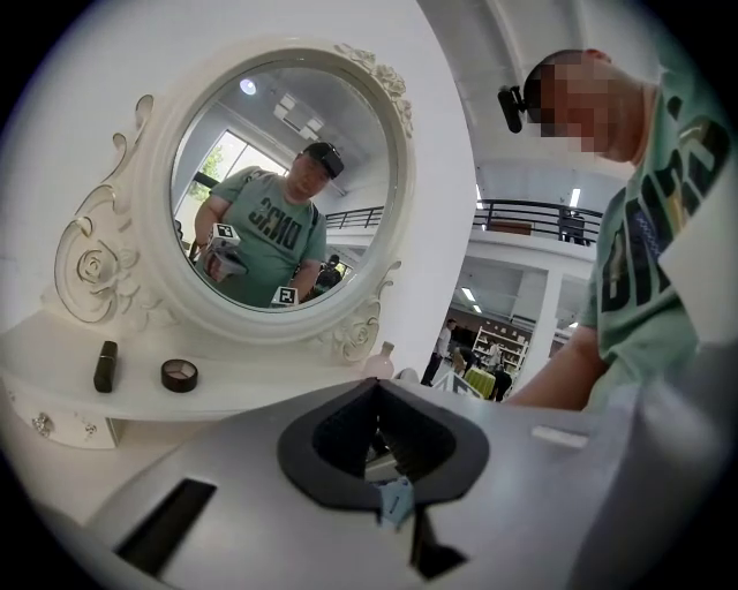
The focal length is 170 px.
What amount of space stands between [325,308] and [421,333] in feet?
1.893

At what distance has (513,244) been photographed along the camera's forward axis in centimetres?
235.1

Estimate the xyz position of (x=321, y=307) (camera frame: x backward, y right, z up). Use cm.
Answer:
(-35.5, -10.6, -2.7)

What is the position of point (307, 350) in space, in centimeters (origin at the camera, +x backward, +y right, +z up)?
(-35.1, -13.8, -12.2)

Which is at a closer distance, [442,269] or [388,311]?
[388,311]

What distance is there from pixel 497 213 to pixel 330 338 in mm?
4167

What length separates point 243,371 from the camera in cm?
24.1

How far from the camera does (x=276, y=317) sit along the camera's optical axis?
291 mm

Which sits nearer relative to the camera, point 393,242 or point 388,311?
point 393,242

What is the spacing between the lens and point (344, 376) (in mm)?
405

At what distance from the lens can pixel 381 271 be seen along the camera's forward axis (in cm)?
44.4

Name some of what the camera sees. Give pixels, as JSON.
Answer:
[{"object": "small round pot", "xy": [178, 375]}, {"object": "black lipstick tube", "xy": [104, 364]}]

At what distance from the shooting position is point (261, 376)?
25.5cm

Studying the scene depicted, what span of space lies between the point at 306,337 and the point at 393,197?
0.423 metres

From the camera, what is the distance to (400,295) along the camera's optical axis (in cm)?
55.4

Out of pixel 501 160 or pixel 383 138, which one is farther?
pixel 501 160

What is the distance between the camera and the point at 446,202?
0.674 metres

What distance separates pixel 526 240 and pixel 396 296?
10.141 feet
